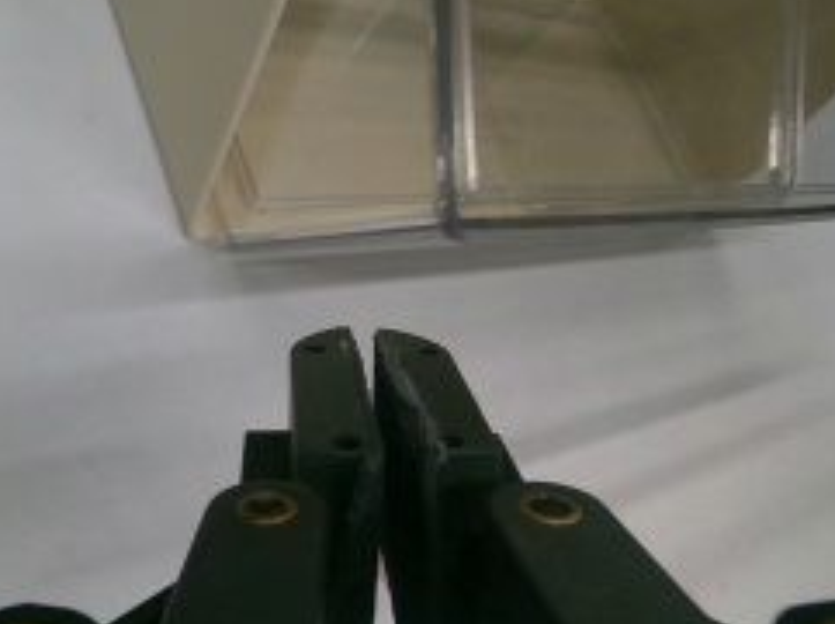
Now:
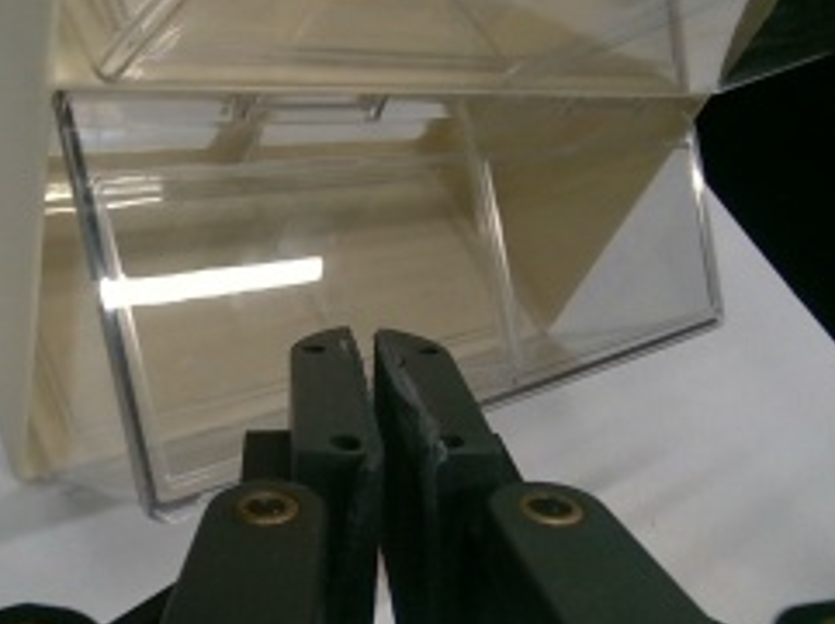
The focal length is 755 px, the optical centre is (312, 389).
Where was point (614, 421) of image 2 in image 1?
[774, 319]
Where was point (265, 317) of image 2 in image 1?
hidden
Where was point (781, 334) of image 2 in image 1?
out of view
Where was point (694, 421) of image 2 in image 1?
out of view
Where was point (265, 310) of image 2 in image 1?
hidden
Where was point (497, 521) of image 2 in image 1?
on the gripper
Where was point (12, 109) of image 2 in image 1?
out of view
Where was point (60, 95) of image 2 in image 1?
out of view
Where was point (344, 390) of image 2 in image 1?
on the gripper
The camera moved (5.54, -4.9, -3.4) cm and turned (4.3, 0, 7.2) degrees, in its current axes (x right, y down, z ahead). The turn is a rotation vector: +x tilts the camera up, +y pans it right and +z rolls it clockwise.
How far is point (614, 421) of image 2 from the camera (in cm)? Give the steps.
In image 1: (774, 319)
Lens distortion: small
Corrected for the turn = (774, 319) rotated by (-4.3, 0, -7.2) degrees = (762, 319)
Parallax in x = 762 - 614 = 148 px
Pixels from centre = 762 - 312 = 450 px
Depth = (focal length · move right - pixels from centre · move ahead) / parallax = (755 · 5.54 - 450 · (-3.4)) / 148 = (4182.7 - (-1530)) / 148 = 5712.7 / 148 = 38.6 cm
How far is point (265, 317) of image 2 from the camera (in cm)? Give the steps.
In image 1: hidden, so can't triangulate
Depth by eye ≈ 31.1 cm
